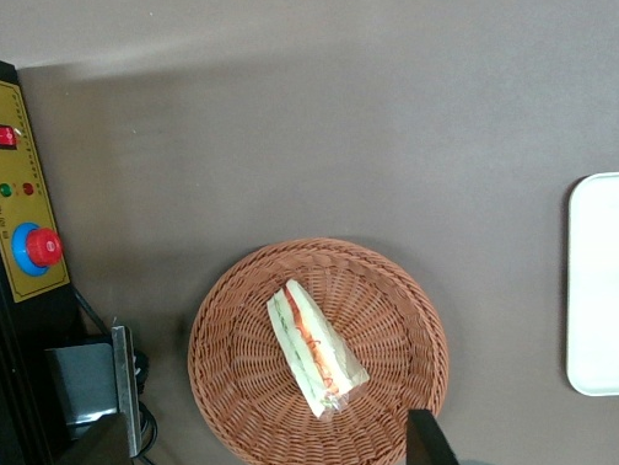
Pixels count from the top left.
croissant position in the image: not found
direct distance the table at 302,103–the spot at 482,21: 21.1 cm
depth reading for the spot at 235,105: 54.9 cm
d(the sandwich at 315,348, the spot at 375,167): 21.3 cm
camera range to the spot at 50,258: 54.1 cm
